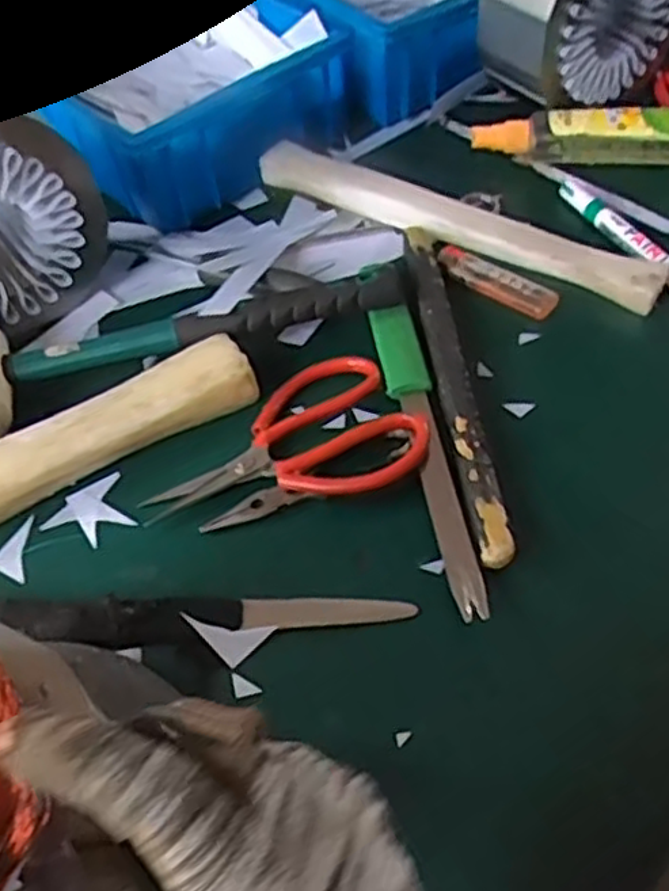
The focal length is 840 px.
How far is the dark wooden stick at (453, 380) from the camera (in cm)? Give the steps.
Opposite edges: (410, 230), (502, 568)
Actual size ≈ 20.8 cm
Apparent size = √((502 - 410)² + (568 - 230)²) = 350 px
Depth = focal length · actual size / apparent size = 840 · 20.8 / 350 = 49.9 cm
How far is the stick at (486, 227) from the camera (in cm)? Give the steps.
Opposite edges: (262, 159), (659, 295)
Actual size ≈ 28.9 cm
Apparent size = √((659 - 262)² + (295 - 159)²) = 420 px
Depth = focal length · actual size / apparent size = 840 · 28.9 / 420 = 57.8 cm
